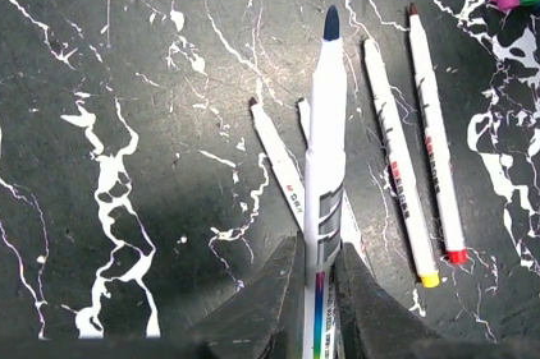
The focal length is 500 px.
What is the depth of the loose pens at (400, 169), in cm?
25.0
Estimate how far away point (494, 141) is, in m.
0.272
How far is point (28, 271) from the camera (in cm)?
21.8
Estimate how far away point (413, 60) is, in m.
0.254
